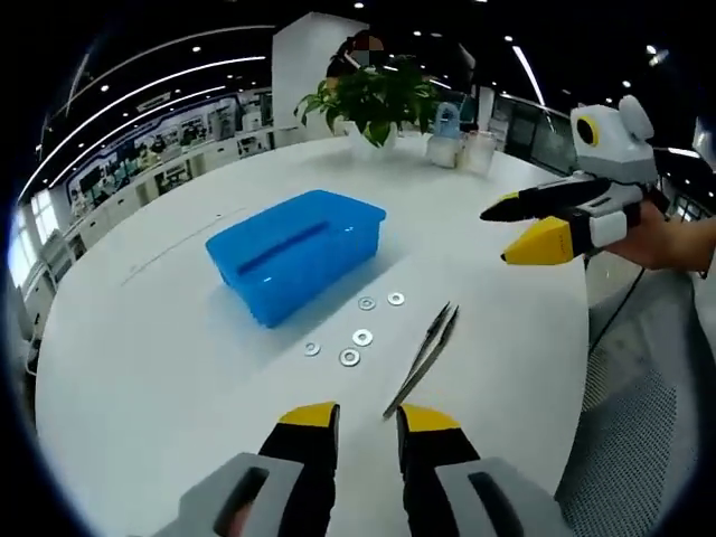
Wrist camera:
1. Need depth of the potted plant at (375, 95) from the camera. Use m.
0.406 meters.
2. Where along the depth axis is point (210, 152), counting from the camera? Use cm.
168.6 centimeters.
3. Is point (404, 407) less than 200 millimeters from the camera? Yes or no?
Yes.
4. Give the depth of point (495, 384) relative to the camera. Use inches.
6.4 inches.
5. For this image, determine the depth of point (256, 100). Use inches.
110.7 inches.
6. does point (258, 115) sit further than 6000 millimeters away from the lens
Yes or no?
No.
